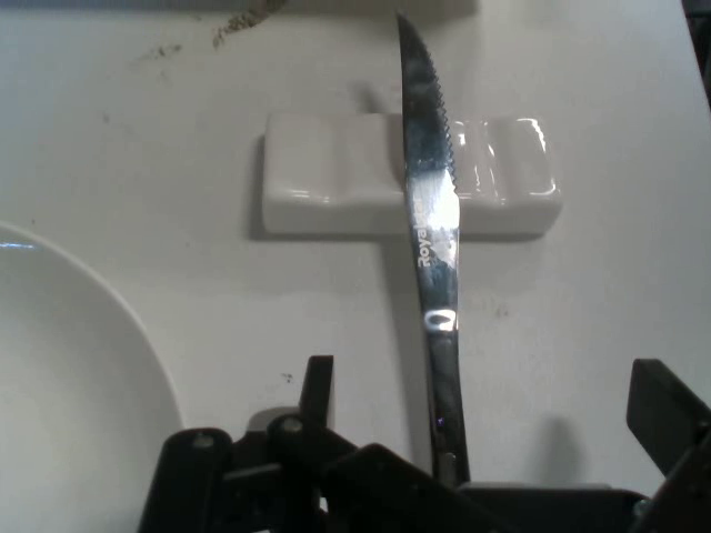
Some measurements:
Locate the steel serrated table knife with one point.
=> (430,243)
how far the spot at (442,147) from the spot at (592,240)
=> About 6.8 cm apart.
